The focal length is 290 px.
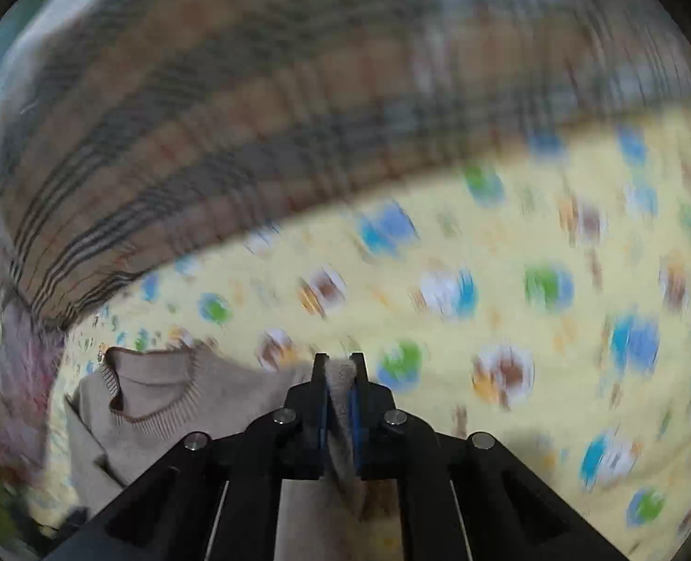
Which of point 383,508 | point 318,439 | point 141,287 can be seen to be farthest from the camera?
point 141,287

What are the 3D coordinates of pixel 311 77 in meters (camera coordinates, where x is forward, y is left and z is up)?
(0.142, 0.020, 0.124)

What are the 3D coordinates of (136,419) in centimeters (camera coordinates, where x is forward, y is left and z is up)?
(17.4, 17.7, -11.7)

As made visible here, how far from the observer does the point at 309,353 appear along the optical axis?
17.3 cm

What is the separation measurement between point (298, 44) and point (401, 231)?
13.2cm

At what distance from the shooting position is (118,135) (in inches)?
5.96

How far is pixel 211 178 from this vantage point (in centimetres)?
20.4

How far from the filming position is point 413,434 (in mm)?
72

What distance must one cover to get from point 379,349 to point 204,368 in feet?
0.400

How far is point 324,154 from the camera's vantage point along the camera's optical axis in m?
0.188

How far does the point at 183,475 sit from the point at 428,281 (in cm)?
14.2

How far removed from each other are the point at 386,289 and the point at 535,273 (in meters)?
0.084

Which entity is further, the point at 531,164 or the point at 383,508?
the point at 531,164

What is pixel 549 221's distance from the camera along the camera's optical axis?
129mm

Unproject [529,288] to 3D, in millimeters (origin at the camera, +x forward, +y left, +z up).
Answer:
(124, -93, -4)

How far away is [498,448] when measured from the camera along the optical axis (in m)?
0.062

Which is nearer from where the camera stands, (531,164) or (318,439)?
(318,439)

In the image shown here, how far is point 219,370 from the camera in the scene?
0.567 ft

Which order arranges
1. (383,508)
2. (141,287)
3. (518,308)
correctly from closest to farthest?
(383,508) < (518,308) < (141,287)

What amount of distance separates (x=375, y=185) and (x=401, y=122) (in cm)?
4.8

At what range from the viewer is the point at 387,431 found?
0.076 metres

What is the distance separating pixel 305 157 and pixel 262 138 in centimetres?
3.4

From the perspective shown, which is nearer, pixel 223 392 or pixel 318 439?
pixel 318 439
